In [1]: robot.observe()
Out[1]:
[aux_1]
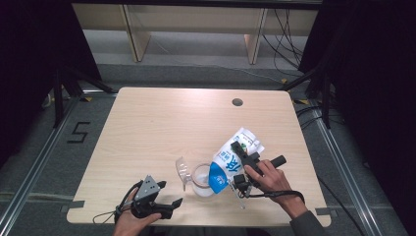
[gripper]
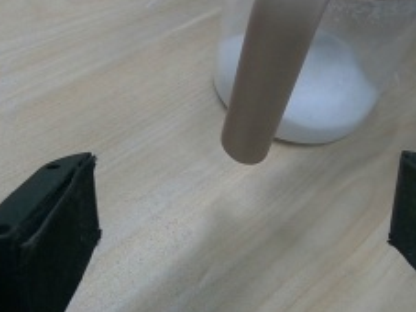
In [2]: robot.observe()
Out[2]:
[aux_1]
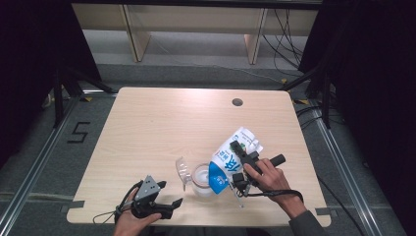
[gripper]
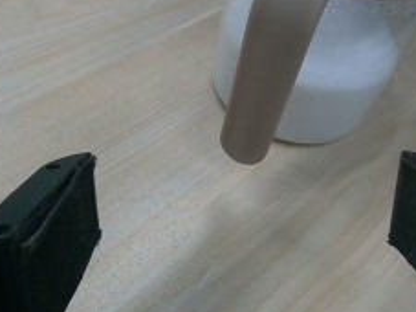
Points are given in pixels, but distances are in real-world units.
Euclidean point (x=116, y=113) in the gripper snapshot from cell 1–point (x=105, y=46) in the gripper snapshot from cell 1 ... 4.7 cm
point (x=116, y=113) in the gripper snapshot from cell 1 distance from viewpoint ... 18.1 cm
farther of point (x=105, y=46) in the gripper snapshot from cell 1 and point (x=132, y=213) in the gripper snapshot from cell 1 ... Point (x=105, y=46) in the gripper snapshot from cell 1
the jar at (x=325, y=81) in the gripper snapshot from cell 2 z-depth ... 15.0 cm
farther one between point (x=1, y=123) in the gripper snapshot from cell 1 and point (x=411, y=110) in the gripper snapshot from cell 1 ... Point (x=411, y=110) in the gripper snapshot from cell 1
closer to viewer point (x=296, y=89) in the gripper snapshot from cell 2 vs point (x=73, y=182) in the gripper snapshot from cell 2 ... Point (x=73, y=182) in the gripper snapshot from cell 2
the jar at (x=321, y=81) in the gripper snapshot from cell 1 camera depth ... 15.0 cm
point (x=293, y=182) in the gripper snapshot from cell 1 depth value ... 16.8 cm
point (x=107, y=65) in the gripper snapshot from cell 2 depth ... 19.9 cm
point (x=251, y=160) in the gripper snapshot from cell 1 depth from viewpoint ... 13.9 cm
